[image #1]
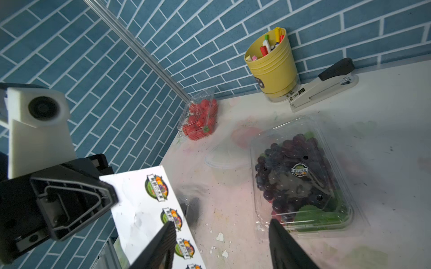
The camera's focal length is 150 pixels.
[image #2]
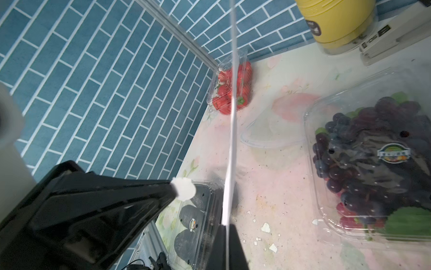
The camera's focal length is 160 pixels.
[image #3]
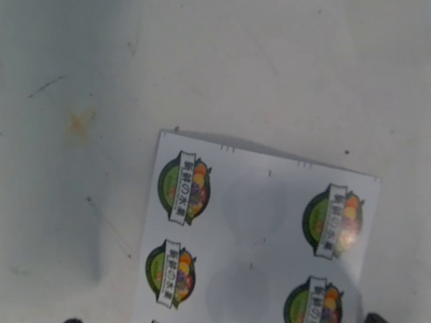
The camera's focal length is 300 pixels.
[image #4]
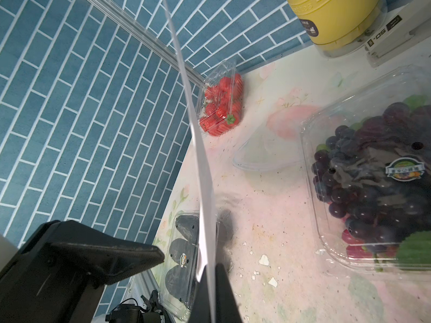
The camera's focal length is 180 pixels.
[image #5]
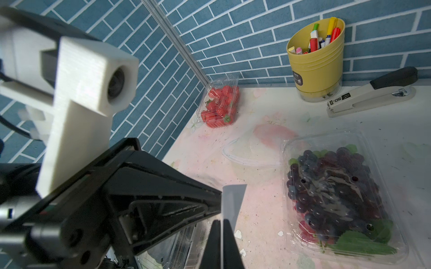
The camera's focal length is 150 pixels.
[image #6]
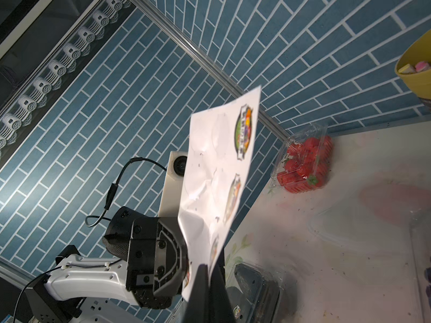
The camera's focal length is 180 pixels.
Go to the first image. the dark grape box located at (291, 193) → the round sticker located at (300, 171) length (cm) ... 3.8
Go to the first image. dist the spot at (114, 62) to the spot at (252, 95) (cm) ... 59.7
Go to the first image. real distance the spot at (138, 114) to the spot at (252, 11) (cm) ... 60.7
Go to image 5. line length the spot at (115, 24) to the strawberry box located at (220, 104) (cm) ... 46.3
